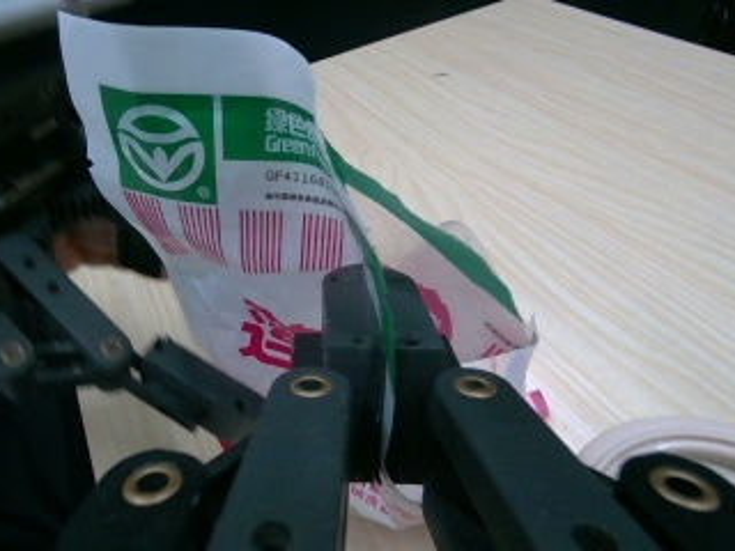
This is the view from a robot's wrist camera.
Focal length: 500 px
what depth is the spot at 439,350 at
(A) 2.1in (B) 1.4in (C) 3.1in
C
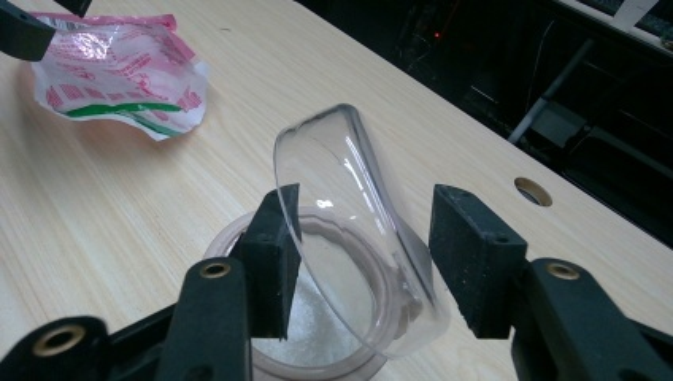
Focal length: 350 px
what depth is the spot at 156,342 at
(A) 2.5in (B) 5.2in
A
